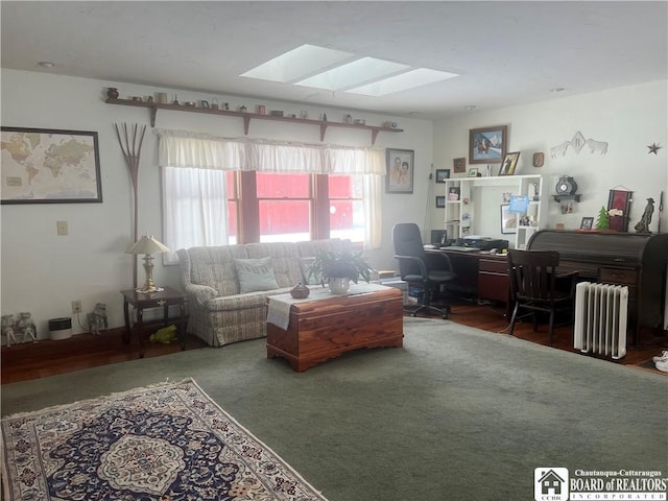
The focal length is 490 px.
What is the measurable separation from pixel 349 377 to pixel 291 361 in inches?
18.9

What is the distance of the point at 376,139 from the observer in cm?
640

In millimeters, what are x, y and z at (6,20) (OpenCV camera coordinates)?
(-2014, -1417, 2988)

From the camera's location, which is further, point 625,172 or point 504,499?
point 625,172

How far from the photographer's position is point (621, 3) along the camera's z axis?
279 cm

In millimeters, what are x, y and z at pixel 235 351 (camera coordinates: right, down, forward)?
(-875, 893, 4305)

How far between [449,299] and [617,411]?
3.51 meters

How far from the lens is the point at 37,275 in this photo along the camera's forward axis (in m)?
4.31

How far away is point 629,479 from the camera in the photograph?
231 centimetres

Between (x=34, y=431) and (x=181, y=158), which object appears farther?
(x=181, y=158)

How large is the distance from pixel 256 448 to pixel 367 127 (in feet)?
14.8

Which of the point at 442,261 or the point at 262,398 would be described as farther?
the point at 442,261

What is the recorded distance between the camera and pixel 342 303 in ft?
12.9

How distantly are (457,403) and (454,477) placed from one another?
34.4 inches

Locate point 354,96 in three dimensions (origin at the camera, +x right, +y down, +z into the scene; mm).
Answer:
(222, -1680, 5297)

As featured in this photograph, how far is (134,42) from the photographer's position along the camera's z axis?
345 centimetres

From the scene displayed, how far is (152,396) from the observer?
10.8 ft

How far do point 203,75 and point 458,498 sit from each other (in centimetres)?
390

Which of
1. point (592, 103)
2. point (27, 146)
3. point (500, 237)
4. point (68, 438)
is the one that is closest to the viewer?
point (68, 438)

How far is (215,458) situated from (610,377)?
9.48 ft

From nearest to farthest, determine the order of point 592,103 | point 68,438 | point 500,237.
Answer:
1. point 68,438
2. point 592,103
3. point 500,237

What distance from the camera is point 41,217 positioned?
4.30 meters

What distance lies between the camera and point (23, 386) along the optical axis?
11.5ft
